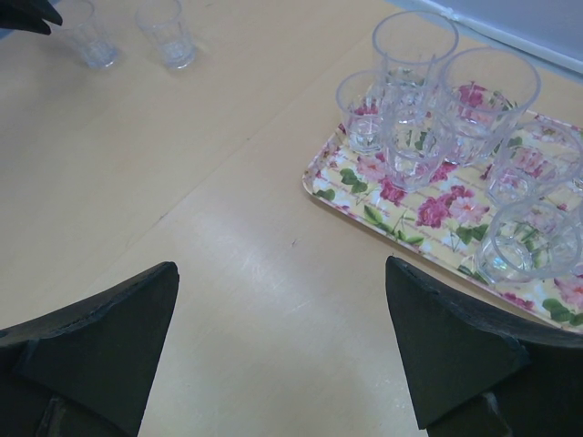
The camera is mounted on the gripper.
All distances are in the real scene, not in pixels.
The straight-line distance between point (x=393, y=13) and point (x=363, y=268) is 15.4 inches.
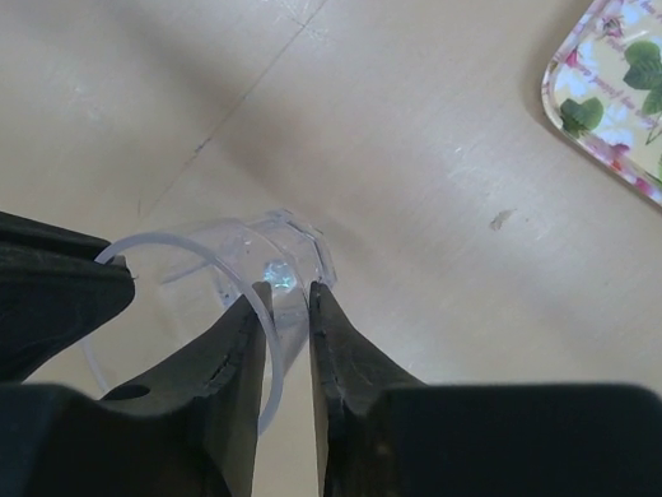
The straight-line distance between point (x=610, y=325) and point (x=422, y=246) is 4.3 inches.
